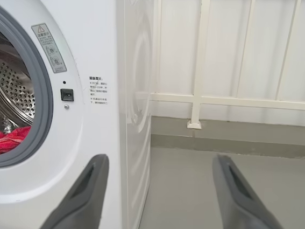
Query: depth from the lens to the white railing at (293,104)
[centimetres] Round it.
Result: 123
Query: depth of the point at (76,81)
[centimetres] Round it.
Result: 45
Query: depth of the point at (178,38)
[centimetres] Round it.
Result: 121
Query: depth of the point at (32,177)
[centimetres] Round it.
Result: 53
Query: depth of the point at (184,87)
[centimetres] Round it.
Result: 129
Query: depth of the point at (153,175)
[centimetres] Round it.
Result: 101
